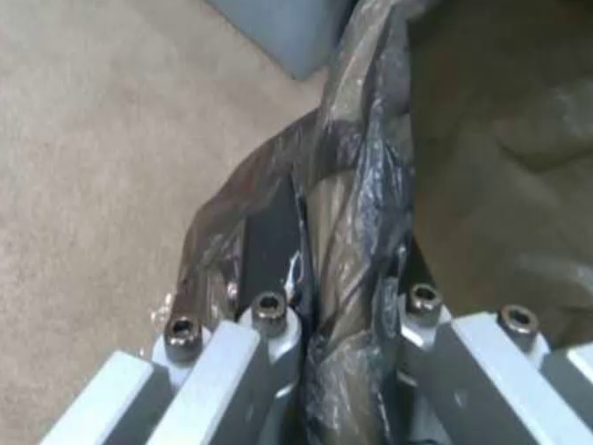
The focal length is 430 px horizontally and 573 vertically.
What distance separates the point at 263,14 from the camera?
708mm

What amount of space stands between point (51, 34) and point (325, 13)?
42.8cm

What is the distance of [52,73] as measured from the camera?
0.612 meters

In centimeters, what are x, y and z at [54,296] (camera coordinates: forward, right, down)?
(47.2, -27.5, 6.3)

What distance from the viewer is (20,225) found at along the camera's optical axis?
495 millimetres

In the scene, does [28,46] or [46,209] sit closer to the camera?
[46,209]

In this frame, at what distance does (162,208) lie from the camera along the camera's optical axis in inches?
22.44

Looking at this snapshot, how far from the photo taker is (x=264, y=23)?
0.719m

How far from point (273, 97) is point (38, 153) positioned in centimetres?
36.3

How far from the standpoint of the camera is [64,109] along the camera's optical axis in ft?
1.936

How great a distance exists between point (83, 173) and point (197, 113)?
0.614 ft

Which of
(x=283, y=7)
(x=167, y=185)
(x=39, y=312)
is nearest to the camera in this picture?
(x=39, y=312)

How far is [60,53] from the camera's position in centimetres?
63.2

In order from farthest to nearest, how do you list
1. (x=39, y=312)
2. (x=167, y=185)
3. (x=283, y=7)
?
(x=283, y=7)
(x=167, y=185)
(x=39, y=312)

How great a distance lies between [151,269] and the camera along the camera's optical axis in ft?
1.727

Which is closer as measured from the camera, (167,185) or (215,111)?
(167,185)

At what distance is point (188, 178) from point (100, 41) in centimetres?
24.4

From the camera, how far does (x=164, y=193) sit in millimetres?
581

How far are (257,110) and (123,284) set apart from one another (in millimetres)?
313

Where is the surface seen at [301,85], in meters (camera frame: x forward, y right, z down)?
(0.756, 0.008, -0.179)

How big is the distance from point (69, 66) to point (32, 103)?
7.7cm

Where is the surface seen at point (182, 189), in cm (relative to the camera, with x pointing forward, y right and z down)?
(59.6, -16.0, -3.4)

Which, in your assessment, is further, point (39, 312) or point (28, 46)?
point (28, 46)
